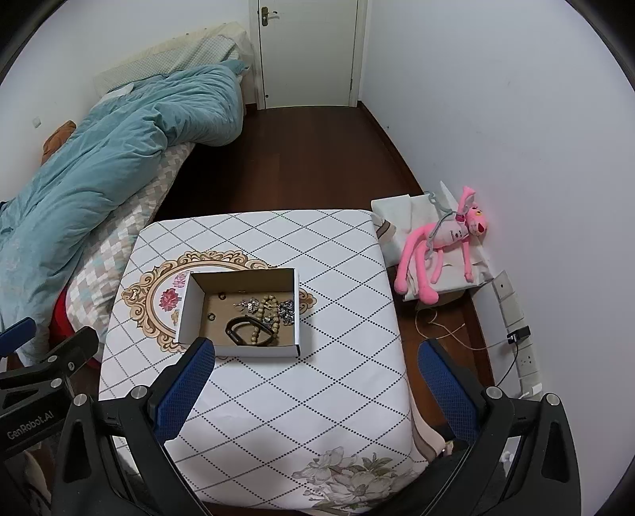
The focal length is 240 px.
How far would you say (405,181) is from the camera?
1.294 m

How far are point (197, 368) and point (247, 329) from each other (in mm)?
307

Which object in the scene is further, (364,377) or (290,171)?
(290,171)

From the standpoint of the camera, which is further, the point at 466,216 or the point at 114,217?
the point at 466,216

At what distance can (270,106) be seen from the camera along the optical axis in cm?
186.0

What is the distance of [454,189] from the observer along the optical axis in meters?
0.847

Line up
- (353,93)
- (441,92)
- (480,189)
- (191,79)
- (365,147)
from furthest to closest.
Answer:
(353,93) > (365,147) > (191,79) > (441,92) > (480,189)

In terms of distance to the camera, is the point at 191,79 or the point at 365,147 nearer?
the point at 191,79

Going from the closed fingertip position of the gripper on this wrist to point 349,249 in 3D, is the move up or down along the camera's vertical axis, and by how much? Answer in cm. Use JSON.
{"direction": "up", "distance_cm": 7.6}

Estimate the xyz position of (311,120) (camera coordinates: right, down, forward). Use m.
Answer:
(-0.039, -1.194, 1.711)

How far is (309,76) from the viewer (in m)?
1.630

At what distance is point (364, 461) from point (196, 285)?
1.272ft

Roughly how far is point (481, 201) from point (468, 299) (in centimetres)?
38.0

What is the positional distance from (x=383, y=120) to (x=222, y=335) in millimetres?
1734

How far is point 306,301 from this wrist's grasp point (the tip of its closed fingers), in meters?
0.287

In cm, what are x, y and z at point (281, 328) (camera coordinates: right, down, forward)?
(-5.6, 9.4, 38.6)

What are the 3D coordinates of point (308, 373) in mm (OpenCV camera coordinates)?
(-12, 158, 350)

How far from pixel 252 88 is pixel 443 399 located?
236.6 centimetres

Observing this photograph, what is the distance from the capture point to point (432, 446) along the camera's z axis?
30.4 cm

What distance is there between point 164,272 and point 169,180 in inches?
16.38

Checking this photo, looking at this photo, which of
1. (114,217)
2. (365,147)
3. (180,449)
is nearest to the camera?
(180,449)

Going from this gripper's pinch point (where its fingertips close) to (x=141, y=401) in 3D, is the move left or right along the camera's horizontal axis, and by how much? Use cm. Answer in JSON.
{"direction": "left", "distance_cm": 5.9}

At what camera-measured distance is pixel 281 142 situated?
1498 millimetres

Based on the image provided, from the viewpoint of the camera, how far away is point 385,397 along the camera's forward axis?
0.328 meters

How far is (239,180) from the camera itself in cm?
127.1

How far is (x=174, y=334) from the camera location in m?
0.371

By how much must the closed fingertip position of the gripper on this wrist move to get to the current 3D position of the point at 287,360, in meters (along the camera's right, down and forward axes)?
(-0.046, 0.103, 0.231)
